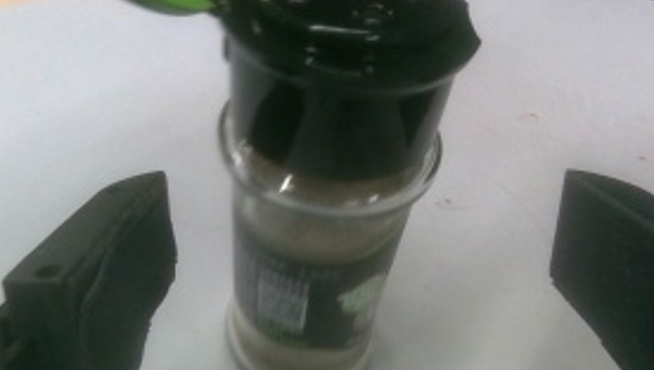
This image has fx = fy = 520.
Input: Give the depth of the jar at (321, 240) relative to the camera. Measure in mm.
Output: Somewhere near 94 millimeters.
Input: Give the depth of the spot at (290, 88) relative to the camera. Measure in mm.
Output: Somewhere near 73 millimeters.
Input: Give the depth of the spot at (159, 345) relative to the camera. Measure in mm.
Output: Somewhere near 145 millimeters.
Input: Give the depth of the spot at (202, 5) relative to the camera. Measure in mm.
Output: Somewhere near 74 millimeters.
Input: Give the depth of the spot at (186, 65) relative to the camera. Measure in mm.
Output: Somewhere near 249 millimeters.
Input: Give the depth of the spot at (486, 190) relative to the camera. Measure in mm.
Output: Somewhere near 210 millimeters.
